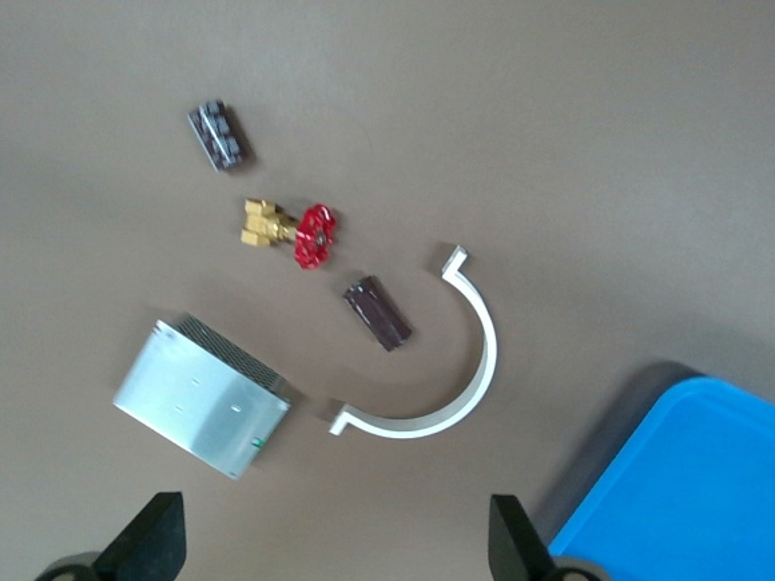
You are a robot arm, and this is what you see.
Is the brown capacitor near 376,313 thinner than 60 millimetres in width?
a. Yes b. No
a.
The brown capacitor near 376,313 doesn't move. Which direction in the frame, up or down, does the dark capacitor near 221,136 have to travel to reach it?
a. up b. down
b.
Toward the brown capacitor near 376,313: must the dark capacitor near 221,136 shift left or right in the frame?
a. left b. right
b.
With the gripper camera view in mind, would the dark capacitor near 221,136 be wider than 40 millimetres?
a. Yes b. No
b.
